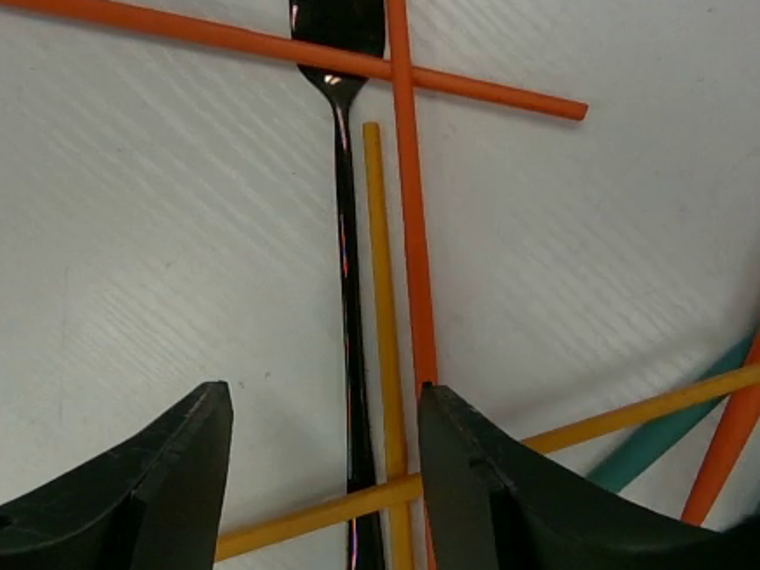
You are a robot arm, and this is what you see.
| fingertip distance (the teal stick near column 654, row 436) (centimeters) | 9 |
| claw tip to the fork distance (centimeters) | 10 |
